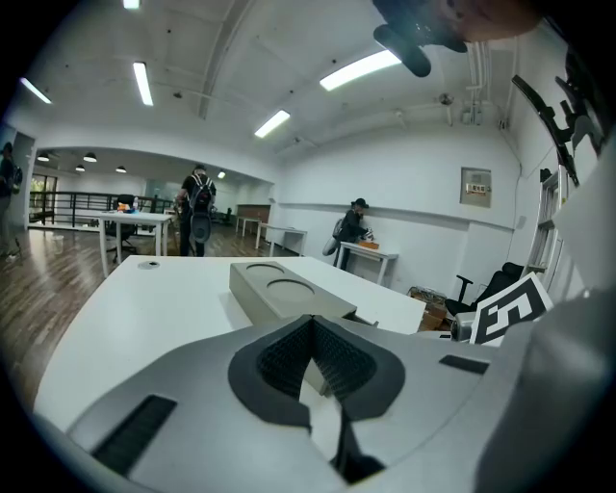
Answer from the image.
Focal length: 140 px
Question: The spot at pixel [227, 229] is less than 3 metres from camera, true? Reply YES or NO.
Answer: NO.

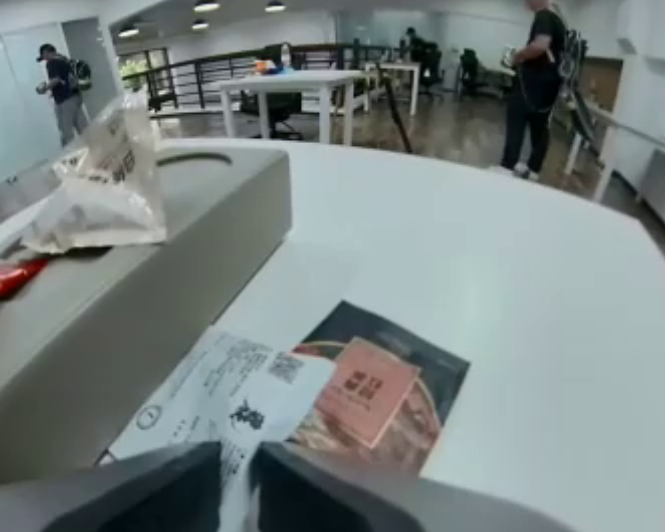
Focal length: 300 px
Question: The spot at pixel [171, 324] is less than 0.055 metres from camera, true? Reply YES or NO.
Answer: NO.

